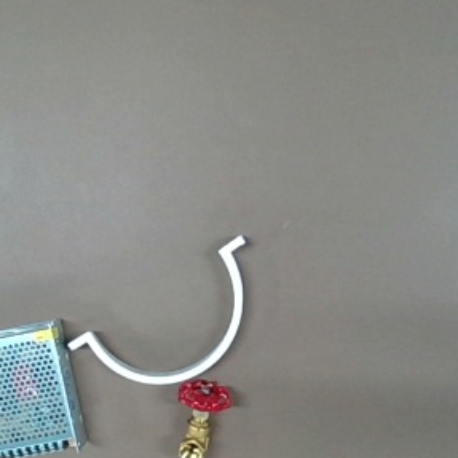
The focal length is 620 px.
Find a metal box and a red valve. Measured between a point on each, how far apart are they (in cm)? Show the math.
Metal box: pixel (18, 374), depth ~ 59.5 cm
Red valve: pixel (201, 394), depth ~ 58.3 cm
Difference in the image plane ~ 17.7 cm
Depth difference = 59.5 - 58.3 = 1.2 cm
Total distance = sqrt(difference in the image plane**2 + depth difference**2) = sqrt(17.7**2 + 1.2**2) = 17.7 cm
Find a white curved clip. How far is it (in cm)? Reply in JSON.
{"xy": [157, 379], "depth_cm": 60.1}
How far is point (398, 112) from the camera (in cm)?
57.8
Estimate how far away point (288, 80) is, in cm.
58.5
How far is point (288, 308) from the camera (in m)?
0.603
